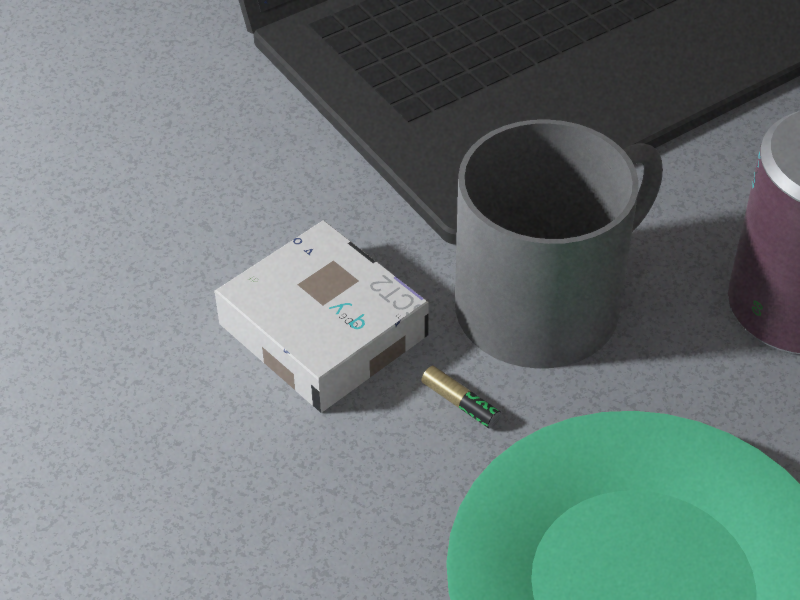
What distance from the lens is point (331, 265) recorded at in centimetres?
77.9

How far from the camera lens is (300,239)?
2.597 feet

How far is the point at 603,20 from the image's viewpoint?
93.7cm

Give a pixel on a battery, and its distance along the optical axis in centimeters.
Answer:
(461,397), 74.2 centimeters

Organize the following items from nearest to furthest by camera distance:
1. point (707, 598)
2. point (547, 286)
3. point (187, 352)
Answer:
point (707, 598) → point (547, 286) → point (187, 352)

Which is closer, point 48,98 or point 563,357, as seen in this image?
point 563,357

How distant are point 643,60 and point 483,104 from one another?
10.7 centimetres

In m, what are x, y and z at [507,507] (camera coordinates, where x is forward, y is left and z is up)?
(0.697, -0.050, -0.097)

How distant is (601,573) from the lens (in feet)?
2.23

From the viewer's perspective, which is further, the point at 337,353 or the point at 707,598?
the point at 337,353

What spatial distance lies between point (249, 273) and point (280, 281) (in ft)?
0.06

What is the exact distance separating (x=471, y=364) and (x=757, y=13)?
13.12 inches

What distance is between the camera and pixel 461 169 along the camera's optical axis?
0.73 m

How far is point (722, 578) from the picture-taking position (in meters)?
0.68

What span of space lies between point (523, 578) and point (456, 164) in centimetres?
26.9

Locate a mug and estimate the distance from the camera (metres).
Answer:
[540,278], 0.717 metres

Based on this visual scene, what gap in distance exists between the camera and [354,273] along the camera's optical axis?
0.78 metres

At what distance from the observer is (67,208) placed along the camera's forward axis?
0.85m

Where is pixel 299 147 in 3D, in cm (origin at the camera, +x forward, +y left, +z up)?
(88.0, 5.9, 9.0)
